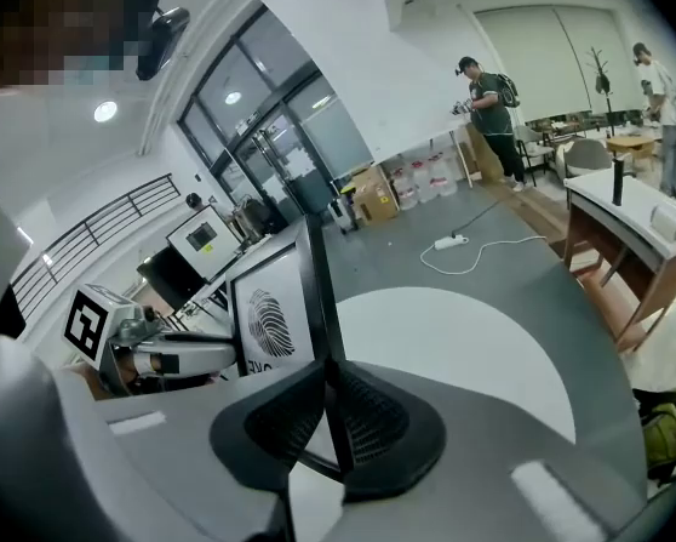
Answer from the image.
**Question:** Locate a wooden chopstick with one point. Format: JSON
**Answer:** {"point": null}

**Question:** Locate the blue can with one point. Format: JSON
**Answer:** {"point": null}

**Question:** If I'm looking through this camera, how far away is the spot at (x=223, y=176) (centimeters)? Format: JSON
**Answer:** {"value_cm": 382}

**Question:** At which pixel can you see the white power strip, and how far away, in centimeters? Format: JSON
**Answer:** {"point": [447, 243], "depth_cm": 136}

